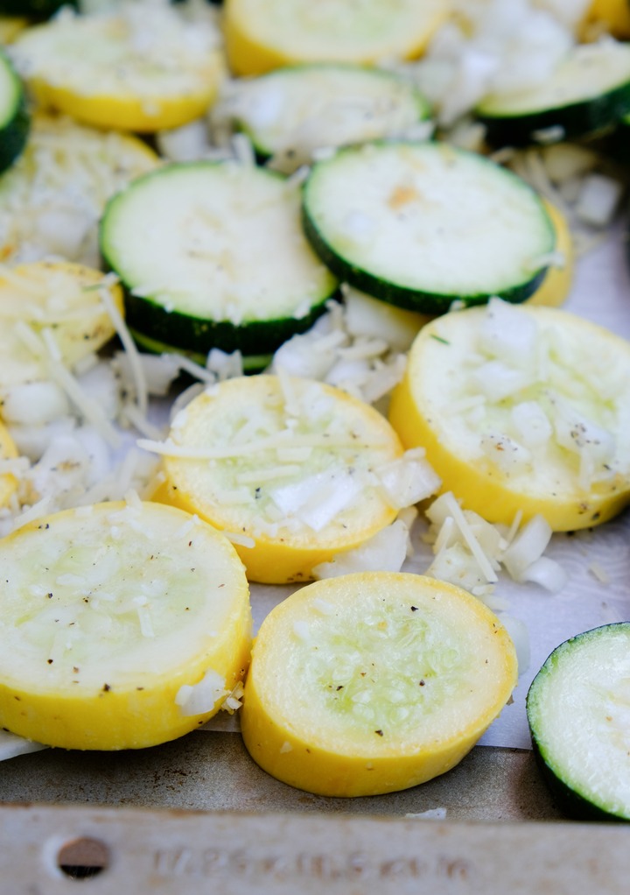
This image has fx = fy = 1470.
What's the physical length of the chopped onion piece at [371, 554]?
1.7 centimetres.
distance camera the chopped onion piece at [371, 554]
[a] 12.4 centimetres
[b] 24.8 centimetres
b
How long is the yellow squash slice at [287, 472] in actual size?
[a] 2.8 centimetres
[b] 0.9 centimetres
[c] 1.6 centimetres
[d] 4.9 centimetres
d
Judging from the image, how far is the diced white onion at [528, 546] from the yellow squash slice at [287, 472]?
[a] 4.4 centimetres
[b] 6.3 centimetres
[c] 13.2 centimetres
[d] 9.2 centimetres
a
